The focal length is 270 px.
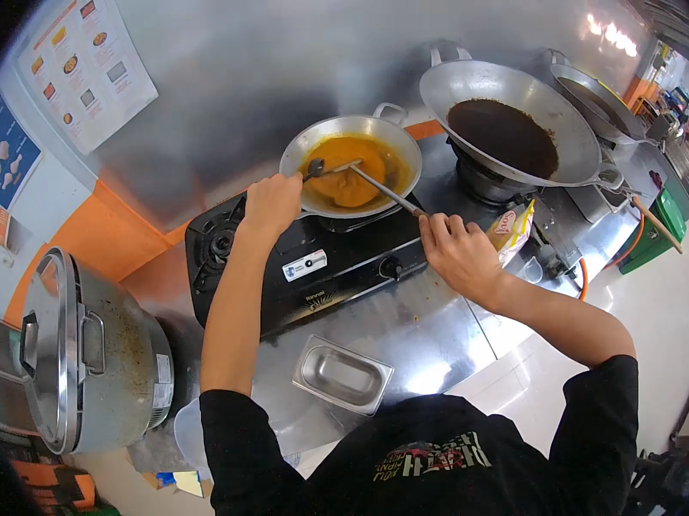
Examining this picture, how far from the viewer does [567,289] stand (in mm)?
551

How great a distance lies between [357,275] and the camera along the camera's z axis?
0.557m

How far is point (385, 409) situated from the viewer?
1.687 feet

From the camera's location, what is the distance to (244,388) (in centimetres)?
28.3

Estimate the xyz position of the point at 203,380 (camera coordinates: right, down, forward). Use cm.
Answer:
(-17.3, 14.7, 26.4)

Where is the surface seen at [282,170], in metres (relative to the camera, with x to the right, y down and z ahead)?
(-0.133, -0.186, 0.533)

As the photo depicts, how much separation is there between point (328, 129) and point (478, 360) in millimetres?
645

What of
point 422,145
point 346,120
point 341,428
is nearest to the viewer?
point 341,428

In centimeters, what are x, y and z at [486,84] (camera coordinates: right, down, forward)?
(42.6, -53.8, 59.7)

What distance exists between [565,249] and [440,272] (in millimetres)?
493

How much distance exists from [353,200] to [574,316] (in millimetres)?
463

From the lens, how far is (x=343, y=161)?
59.9cm

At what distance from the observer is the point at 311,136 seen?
0.577 m

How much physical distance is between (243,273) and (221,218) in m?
0.356

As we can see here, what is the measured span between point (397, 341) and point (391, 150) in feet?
1.411

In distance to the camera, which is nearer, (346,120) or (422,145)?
(346,120)

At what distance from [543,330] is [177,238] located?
0.980 m

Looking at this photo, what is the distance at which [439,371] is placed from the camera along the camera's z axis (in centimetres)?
52.1

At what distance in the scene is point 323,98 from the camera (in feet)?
2.900

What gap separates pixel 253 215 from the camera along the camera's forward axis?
33.3cm

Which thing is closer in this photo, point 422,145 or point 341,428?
point 341,428

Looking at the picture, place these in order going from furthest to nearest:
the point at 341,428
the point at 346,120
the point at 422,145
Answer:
the point at 422,145 > the point at 346,120 > the point at 341,428
